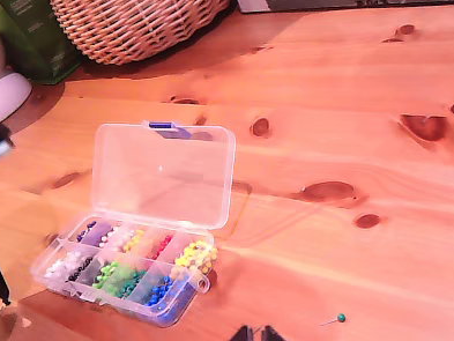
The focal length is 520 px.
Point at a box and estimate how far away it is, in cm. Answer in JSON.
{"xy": [162, 175], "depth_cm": 42.0}
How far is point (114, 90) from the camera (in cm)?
57.3
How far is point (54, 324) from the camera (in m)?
0.34
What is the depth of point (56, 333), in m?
0.33
